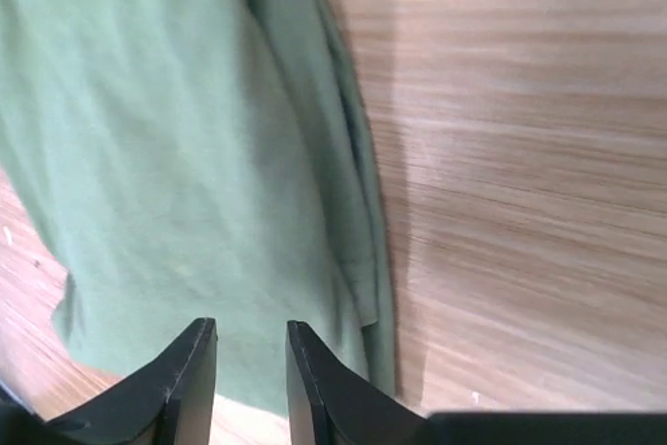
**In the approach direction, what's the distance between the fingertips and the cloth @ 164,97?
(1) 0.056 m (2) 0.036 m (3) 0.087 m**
(1) 0.056 m

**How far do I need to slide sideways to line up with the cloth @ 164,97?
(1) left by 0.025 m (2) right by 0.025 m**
(1) left by 0.025 m

